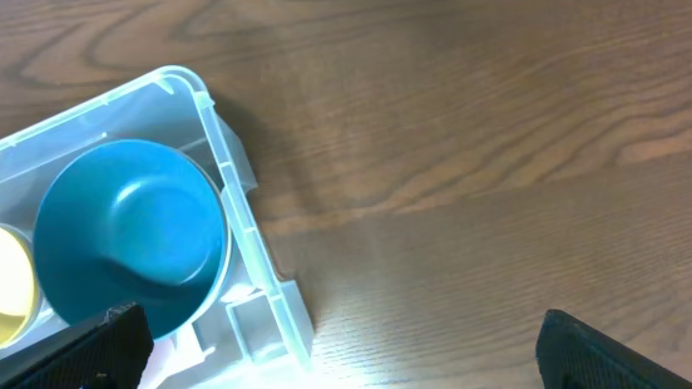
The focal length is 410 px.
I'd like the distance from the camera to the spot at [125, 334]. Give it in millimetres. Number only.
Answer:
88
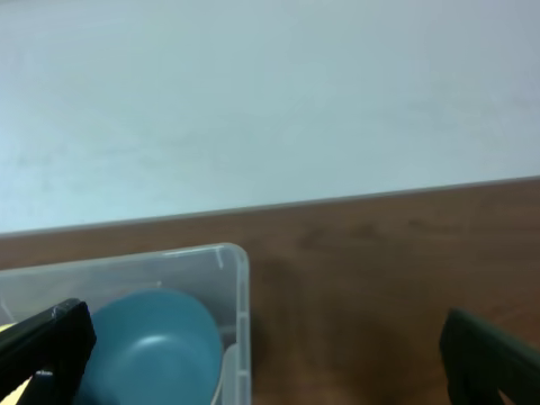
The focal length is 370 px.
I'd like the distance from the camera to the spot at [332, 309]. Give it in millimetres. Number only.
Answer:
464
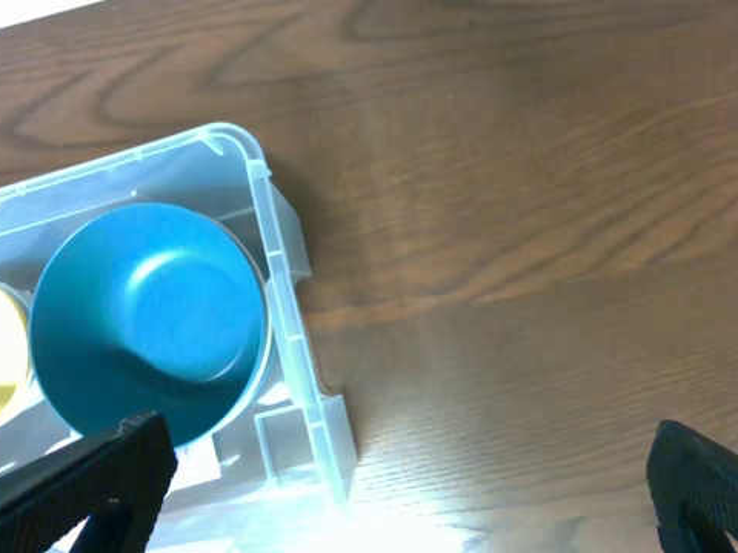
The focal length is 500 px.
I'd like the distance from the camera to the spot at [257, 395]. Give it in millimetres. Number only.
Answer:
422
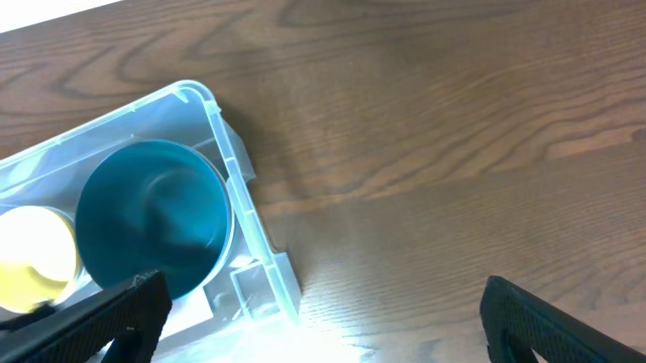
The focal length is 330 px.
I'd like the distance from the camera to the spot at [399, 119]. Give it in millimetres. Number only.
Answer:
414
